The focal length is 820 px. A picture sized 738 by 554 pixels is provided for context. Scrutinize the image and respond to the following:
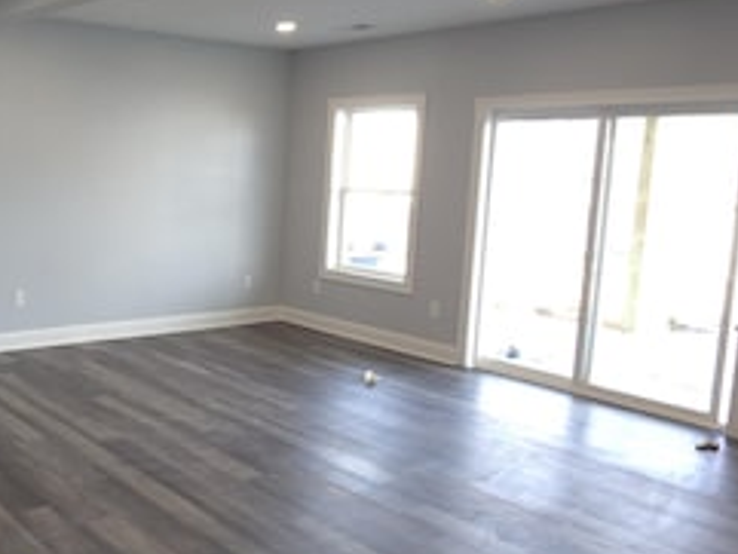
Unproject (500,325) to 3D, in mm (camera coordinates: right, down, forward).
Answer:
(885, 357, 6548)

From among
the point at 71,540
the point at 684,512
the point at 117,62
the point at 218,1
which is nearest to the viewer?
the point at 71,540

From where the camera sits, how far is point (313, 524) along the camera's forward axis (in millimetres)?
3447

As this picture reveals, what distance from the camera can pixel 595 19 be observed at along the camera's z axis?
5.76 m

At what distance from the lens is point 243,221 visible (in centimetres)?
734

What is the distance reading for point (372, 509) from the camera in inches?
145

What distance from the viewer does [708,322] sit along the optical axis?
220 inches

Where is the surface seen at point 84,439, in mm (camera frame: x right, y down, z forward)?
(-1474, 860, 4076)

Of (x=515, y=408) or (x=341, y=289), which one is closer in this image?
(x=515, y=408)

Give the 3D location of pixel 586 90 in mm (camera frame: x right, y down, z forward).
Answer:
(1305, -1205, 5847)

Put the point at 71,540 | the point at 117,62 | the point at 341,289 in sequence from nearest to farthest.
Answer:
1. the point at 71,540
2. the point at 117,62
3. the point at 341,289

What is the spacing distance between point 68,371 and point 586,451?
3134 mm

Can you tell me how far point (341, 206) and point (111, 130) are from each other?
215cm

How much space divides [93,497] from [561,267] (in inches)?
152

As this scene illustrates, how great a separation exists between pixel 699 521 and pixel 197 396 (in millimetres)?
2613

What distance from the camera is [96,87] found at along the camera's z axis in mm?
5982

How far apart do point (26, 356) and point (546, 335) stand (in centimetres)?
371

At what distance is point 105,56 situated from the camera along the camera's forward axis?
6009 millimetres

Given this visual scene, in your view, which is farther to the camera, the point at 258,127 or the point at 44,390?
the point at 258,127

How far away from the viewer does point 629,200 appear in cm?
589

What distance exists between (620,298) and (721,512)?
1.99 meters

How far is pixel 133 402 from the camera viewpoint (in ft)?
15.7

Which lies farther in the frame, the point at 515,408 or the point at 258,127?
the point at 258,127
